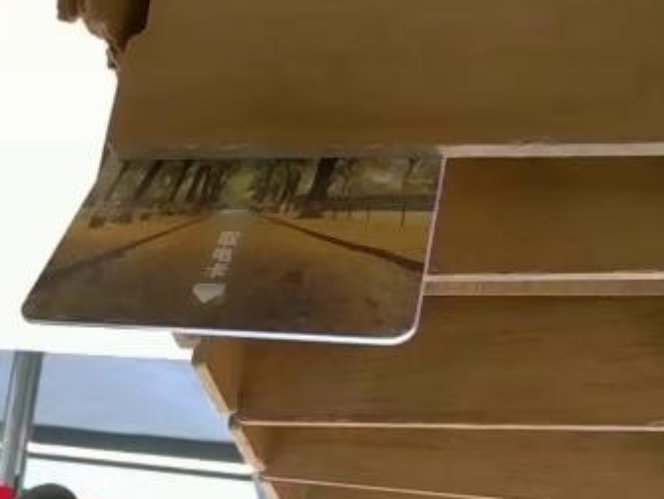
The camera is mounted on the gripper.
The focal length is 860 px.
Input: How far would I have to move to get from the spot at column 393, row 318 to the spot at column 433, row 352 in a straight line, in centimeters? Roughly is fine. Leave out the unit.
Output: 9
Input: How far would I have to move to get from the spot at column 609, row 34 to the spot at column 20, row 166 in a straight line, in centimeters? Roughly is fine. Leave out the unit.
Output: 27
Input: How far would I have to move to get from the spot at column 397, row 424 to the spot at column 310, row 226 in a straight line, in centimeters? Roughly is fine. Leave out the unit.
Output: 8
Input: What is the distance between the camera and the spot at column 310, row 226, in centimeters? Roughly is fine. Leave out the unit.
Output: 12
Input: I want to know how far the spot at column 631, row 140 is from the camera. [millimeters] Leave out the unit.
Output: 120
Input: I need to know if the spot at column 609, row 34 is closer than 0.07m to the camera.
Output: no
